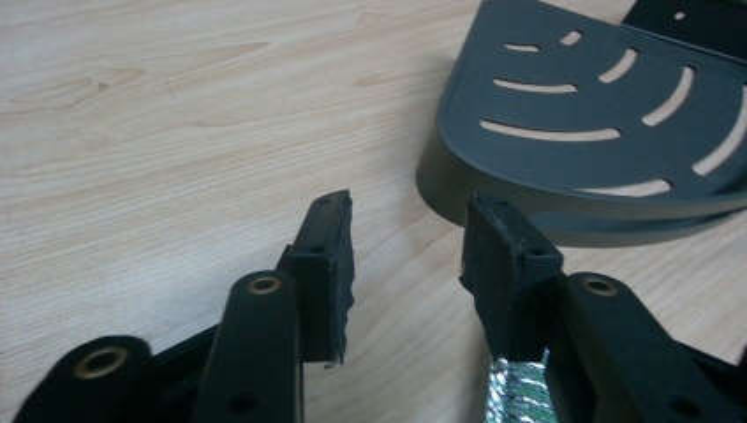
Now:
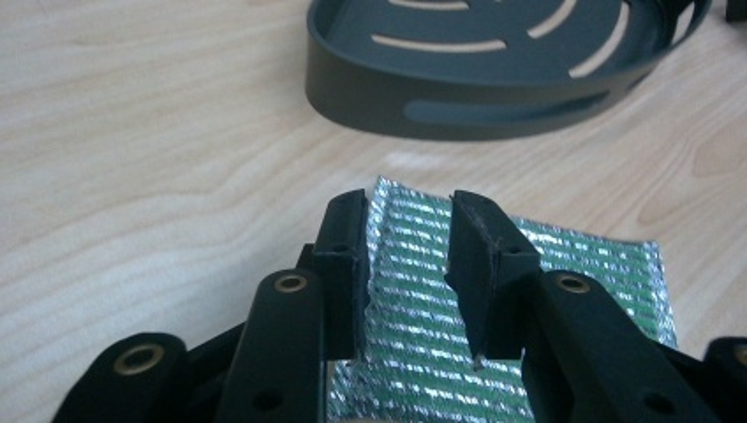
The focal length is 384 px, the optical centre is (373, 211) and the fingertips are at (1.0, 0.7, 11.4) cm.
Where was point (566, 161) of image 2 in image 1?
[699, 274]
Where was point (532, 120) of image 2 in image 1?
[656, 232]
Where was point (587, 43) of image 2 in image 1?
[709, 134]
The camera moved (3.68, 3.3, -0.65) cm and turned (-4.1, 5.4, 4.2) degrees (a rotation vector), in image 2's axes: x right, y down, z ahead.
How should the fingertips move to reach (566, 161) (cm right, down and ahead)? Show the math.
Match in image 1: (699, 274)
Lens distortion: small
Without the rotation = (699, 274) rotated by (4.1, -5.4, -4.2) degrees = (642, 222)
Parallax in x = 642 − 566 = 76 px
Pixels from centre = 642 − 373 = 269 px
Depth = (focal length × move right − pixels from centre × move ahead) / parallax = (384 × 3.68 − 269 × (-0.65)) / 76 = (1413.12 − (-174.85)) / 76 = 1587.97 / 76 = 20.9 cm
Right of the camera = (x − centre x) × depth / focal length = (566 − 373) × 20.9 / 384 = 10.5 cm
Down from the camera = (y − centre y) × depth / focal length = (161 − 211) × 20.9 / 384 = -2.7 cm
Offset = (right, down, depth) − fingertips = (10.5, -2.7, 20.9) − (1.0, 0.7, 11.4) = (9.5, -3.4, 9.5) cm
Would the fingertips close on that exact spot? no
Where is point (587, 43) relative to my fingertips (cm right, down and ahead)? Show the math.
Match in image 1: (709, 134)
Lens distortion: small
Without the rotation = (709, 134) rotated by (4.1, -5.4, -4.2) degrees = (648, 90)
Parallax in x = 648 − 587 = 61 px
Pixels from centre = 648 − 373 = 275 px
Depth = (focal length × move right − pixels from centre × move ahead) / parallax = (384 × 3.68 − 275 × (-0.65)) / 61 = (1413.12 − (-178.75)) / 61 = 1591.87 / 61 = 26.1 cm
Right of the camera ≈ 14.7 cm
Down from the camera ≈ -11.6 cm
Offset = (right, down, depth) − fingertips = (14.7, -11.6, 26.1) − (1.0, 0.7, 11.4) = (13.7, -12.3, 14.7) cm
Would the fingertips close on that exact spot? no
